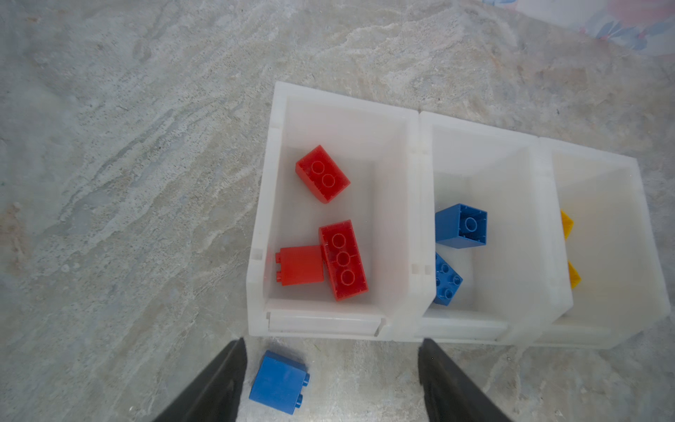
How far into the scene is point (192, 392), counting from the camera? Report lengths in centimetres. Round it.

7cm.

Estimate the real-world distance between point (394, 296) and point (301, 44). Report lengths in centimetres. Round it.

28cm.

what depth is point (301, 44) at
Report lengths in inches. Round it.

11in.

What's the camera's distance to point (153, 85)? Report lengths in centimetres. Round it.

24cm.

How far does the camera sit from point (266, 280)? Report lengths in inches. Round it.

7in.

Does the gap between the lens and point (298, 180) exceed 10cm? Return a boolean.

True

